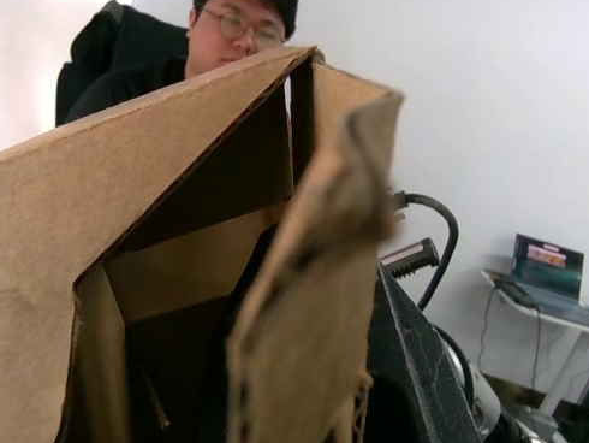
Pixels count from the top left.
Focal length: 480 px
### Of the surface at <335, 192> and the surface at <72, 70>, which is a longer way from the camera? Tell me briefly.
The surface at <72, 70> is further away.

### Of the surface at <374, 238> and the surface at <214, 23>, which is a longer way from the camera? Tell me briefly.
The surface at <214, 23> is further away.

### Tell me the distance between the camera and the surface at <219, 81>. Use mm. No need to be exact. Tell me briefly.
Depth: 65 mm.

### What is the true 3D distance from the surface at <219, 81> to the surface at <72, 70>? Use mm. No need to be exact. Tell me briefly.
About 1004 mm apart.

